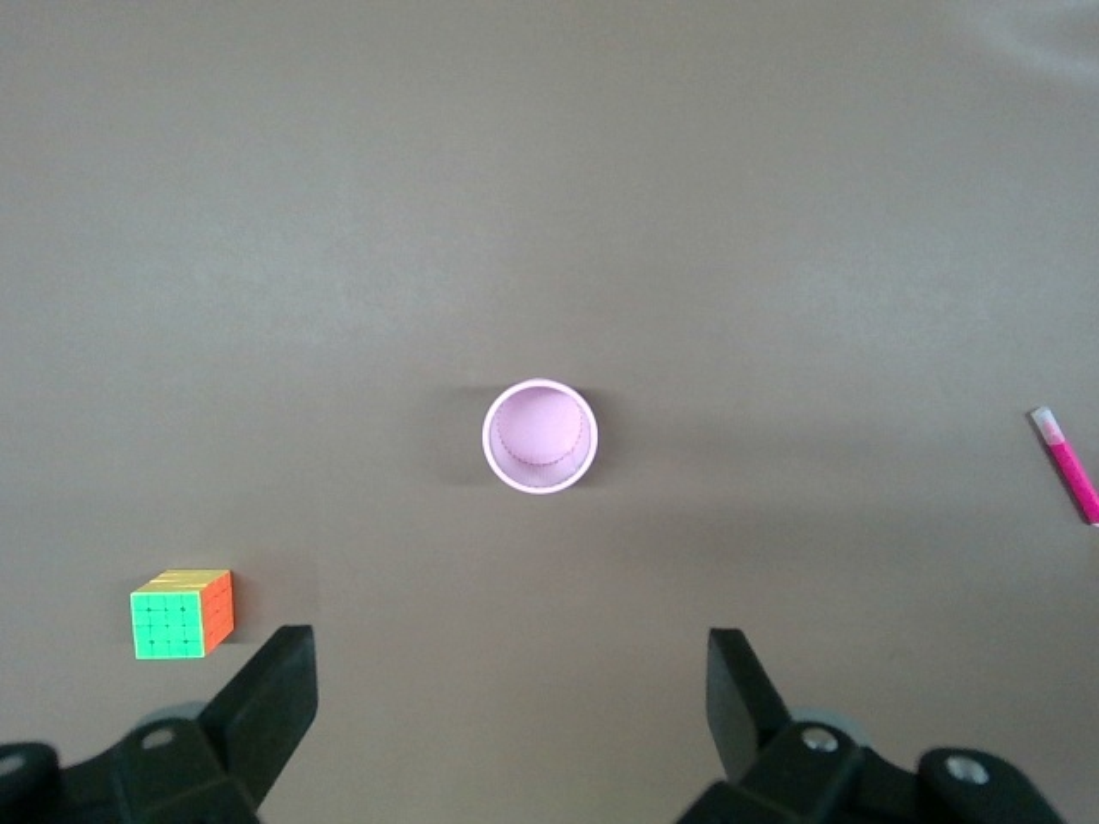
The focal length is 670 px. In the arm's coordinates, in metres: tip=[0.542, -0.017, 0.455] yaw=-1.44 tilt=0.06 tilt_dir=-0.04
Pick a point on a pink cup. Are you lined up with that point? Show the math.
Pink cup: at (540, 435)
Going straight down, the gripper lands at: (538, 478)
Error right in the picture ≈ 0.000 m
Error up in the picture ≈ 0.033 m
Picture right, in the arm's axes = (cos(yaw), sin(yaw)) = (cos(-1.44), sin(-1.44)) = (0.130, -0.991)
Picture up, in the arm's axes = (-sin(yaw), cos(yaw)) = (0.991, 0.130)
Move = error right · picture right + error up · picture up = 0.000 · (0.130, -0.991) + 0.033 · (0.991, 0.130) = (0.033, 0.004) m
Target = tip + move = (0.542, -0.017) + (0.033, 0.004) = (0.575, -0.013) m
Length of the move = √(0.033² + 0.004²) = 0.033 m
Lined up (within 0.02 m)? 0.033 ≥ 0.02, so no
